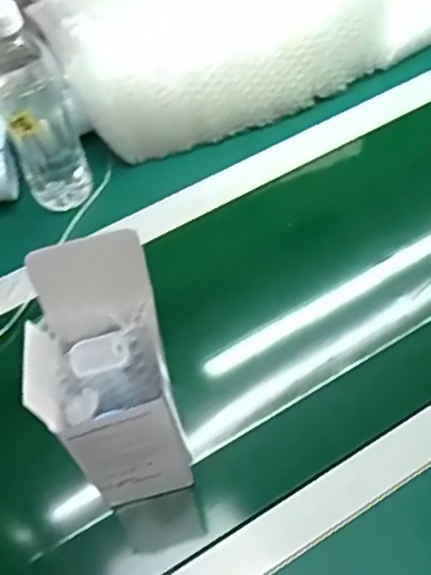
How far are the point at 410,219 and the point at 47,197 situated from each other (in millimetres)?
581

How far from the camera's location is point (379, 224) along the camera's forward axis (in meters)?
1.080

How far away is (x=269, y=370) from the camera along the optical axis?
3.548 feet

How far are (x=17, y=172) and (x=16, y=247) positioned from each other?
0.087 metres

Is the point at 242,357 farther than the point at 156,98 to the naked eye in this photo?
Yes

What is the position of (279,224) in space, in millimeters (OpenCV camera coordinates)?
(114, -112, 1167)

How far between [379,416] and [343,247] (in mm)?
415

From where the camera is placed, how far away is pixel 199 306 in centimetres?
125.6

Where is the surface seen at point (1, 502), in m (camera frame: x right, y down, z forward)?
(-0.361, 0.363, 1.107)

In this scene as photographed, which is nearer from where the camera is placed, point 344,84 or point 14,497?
point 344,84

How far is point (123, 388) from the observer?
17.64 inches

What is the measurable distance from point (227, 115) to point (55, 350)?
412 millimetres

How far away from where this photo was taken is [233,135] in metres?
0.783

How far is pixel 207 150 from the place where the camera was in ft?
2.569

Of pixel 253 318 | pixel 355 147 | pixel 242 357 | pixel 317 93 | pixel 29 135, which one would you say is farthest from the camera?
pixel 253 318

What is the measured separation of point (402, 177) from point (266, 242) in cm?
28.5

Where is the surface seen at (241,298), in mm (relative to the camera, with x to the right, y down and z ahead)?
(49, 20, 1240)

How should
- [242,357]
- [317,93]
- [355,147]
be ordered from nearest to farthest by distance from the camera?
[317,93], [355,147], [242,357]

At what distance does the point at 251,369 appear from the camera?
107.8 centimetres

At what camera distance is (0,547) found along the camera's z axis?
1.095 meters

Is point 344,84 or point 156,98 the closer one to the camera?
point 156,98

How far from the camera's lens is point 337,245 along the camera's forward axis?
1.143m

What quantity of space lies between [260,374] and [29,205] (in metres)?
0.501
